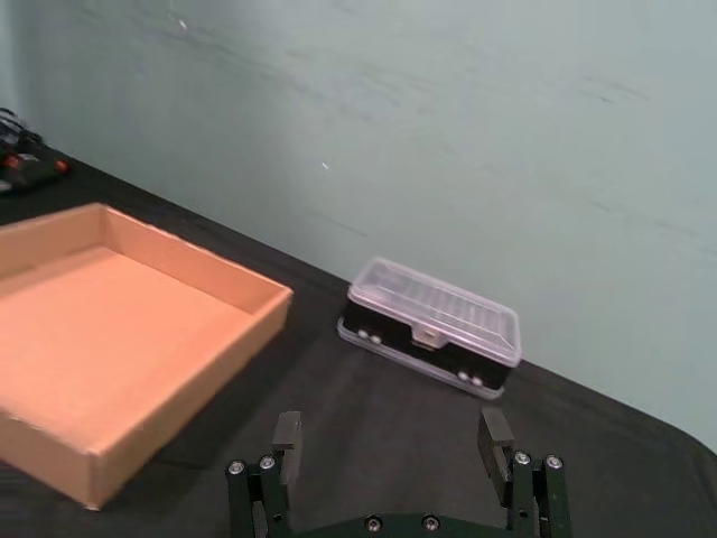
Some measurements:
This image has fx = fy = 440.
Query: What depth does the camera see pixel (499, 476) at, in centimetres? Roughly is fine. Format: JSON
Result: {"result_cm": 14}
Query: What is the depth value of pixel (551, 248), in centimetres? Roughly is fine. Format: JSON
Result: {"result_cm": 66}
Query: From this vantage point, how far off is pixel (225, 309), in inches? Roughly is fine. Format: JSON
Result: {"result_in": 15}
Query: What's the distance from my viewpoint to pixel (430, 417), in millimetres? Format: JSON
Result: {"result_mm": 344}
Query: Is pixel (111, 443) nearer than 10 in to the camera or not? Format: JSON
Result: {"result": true}
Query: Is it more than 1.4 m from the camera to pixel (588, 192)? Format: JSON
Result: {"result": false}
